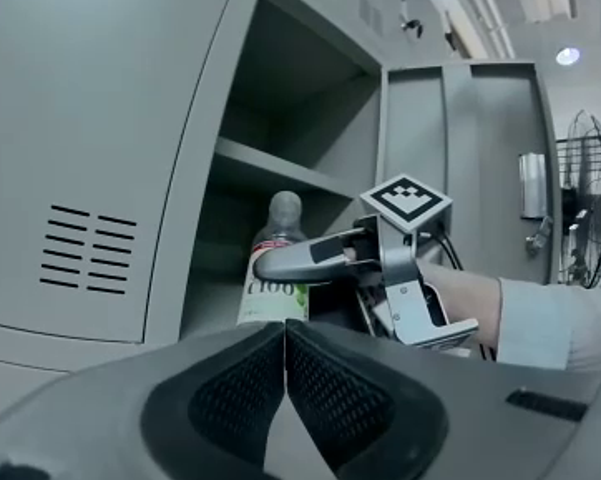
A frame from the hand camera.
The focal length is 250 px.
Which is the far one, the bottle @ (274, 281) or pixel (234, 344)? That would be the bottle @ (274, 281).
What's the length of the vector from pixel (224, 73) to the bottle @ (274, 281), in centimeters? Around 19.9 cm.
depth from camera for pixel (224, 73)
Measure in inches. It's 7.8 in away.
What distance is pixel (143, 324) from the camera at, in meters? Looks like 0.185 m.
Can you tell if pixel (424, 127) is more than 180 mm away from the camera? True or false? True.
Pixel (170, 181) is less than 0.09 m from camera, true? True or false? False.
